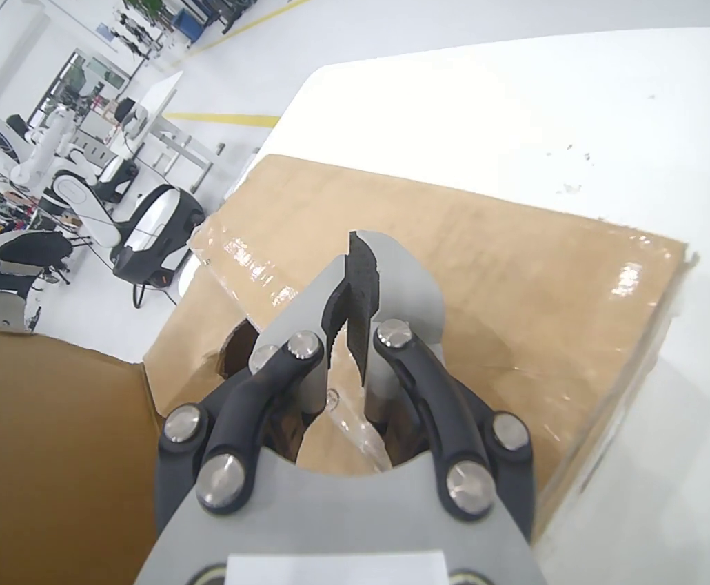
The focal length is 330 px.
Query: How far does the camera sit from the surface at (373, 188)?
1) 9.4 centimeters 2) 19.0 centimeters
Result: 2)
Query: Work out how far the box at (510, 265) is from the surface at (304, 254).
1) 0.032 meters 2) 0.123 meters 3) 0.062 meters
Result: 2)
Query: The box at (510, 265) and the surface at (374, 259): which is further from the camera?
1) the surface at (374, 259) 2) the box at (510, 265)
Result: 2)
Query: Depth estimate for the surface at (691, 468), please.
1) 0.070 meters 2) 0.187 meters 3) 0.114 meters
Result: 2)
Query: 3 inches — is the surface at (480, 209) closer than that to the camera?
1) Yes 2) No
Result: 2)
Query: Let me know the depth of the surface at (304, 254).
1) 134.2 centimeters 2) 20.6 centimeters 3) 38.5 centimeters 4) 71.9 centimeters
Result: 2)
